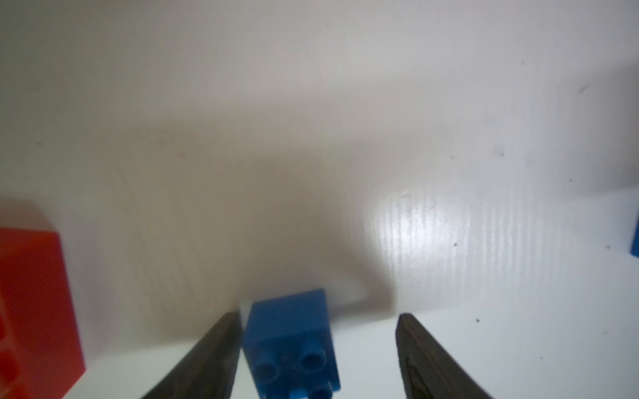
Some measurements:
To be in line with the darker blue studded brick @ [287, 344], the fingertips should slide 1.1 cm left.
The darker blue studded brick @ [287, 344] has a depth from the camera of 7.7 cm.
